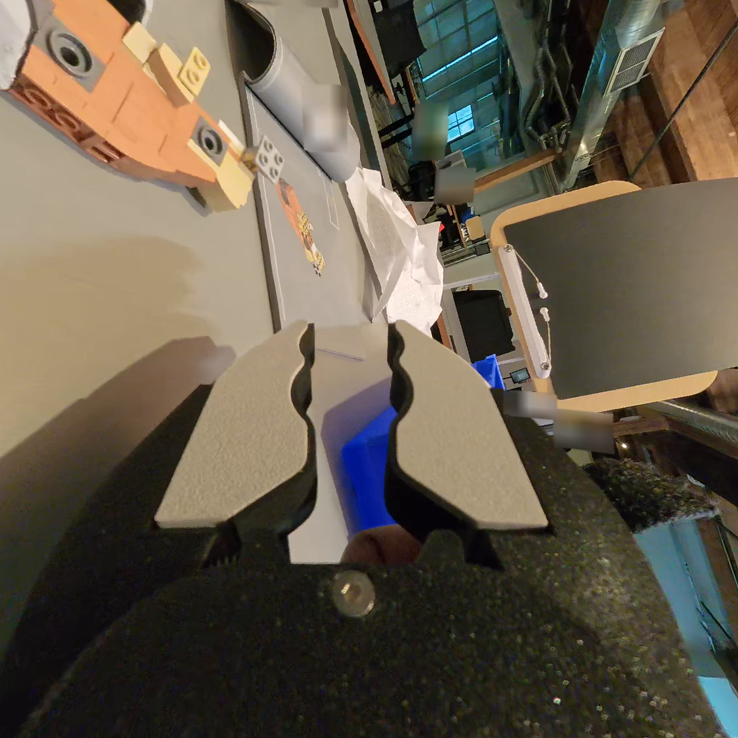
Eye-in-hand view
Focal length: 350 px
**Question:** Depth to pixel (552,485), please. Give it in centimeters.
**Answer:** 7.3cm

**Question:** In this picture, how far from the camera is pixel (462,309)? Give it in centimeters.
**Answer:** 275.3cm

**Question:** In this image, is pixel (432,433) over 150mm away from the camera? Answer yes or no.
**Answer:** No

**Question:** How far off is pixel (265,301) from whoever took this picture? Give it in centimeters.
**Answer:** 20.1cm

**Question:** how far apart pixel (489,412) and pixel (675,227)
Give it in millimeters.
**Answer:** 670mm

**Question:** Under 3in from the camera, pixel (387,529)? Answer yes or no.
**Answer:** No

